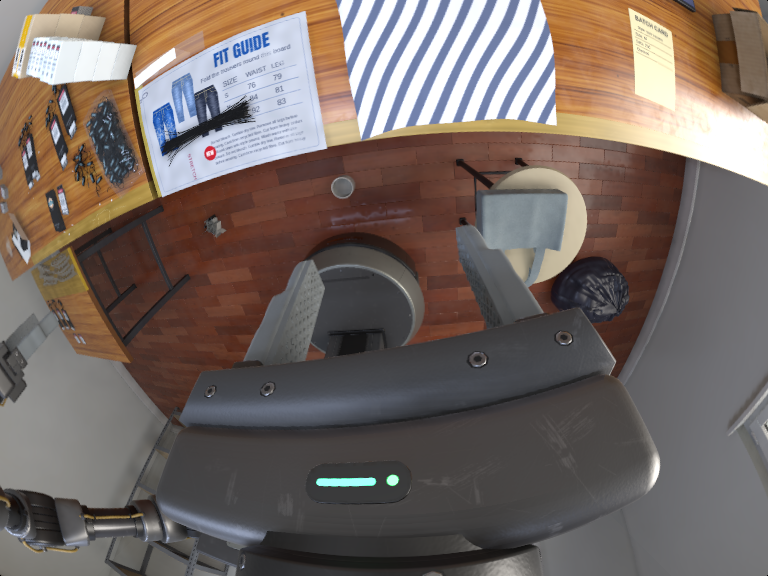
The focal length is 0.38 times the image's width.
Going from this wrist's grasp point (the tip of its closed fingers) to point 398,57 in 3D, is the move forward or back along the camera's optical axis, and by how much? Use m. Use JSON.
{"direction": "forward", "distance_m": 0.112}

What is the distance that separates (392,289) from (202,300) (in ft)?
3.771

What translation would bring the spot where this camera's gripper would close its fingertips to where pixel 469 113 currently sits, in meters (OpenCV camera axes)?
(0.102, -0.196, 0.143)

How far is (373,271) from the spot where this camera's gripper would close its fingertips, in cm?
83.8

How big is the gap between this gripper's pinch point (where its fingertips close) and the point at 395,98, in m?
0.253

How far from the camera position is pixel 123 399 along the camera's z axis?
1.876 meters

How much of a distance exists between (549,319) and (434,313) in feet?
4.404

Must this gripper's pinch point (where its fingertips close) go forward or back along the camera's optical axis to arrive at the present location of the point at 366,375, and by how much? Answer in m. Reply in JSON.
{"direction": "back", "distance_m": 0.090}

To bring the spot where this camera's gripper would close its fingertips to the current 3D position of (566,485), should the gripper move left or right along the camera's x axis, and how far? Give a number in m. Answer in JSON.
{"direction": "right", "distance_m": 0.027}

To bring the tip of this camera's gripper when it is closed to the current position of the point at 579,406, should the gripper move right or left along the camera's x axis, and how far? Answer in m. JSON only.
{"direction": "right", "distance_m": 0.034}

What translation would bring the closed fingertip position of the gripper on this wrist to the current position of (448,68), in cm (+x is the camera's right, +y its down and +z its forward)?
(7.5, -24.4, 11.5)

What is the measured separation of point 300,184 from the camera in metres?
1.082

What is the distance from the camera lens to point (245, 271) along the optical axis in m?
1.314

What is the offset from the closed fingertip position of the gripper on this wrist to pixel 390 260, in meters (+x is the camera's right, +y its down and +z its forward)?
(0.022, -0.082, 0.869)

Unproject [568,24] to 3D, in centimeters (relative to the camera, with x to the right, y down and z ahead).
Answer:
(24.0, -34.3, 20.6)

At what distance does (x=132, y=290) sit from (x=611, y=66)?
2.297 metres

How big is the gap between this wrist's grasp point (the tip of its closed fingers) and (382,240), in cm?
96.3

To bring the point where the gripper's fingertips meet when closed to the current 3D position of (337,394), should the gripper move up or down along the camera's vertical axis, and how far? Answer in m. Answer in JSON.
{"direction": "down", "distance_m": 0.039}

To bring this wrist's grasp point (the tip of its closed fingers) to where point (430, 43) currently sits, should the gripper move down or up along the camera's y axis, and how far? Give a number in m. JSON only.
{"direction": "up", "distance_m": 0.272}

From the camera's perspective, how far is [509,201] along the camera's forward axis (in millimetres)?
591
